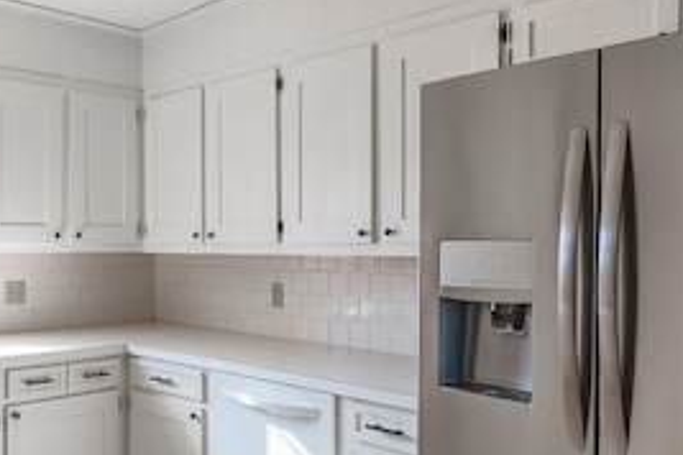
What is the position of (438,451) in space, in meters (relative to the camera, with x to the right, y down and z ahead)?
(0.24, 0.58, 2.03)

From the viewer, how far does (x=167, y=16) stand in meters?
3.68

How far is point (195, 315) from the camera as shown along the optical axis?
4.08 meters

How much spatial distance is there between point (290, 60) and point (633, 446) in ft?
6.75

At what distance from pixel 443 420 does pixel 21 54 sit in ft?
8.29

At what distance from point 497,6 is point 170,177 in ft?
5.67

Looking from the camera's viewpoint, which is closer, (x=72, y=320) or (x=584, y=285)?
(x=584, y=285)

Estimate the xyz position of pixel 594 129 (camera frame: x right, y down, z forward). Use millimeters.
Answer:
(521, -197, 1825)

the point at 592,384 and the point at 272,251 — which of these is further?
the point at 272,251

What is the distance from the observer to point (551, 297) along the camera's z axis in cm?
183

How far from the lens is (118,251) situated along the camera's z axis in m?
3.84

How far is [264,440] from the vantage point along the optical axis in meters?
2.77

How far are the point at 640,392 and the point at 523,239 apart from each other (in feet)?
1.39

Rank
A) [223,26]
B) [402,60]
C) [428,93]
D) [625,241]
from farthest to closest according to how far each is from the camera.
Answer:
[223,26], [402,60], [428,93], [625,241]

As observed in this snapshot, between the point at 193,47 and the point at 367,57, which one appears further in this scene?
the point at 193,47

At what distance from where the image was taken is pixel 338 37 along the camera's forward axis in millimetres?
3064

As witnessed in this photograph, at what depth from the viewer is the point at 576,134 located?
183cm

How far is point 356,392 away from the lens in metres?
2.49

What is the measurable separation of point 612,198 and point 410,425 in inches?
37.2

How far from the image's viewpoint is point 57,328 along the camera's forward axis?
3798 mm

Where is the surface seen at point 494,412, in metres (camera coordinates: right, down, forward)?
(0.36, 0.45, 1.91)

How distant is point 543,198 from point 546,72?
0.92 feet

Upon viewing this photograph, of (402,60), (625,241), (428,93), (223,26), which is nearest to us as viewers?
(625,241)
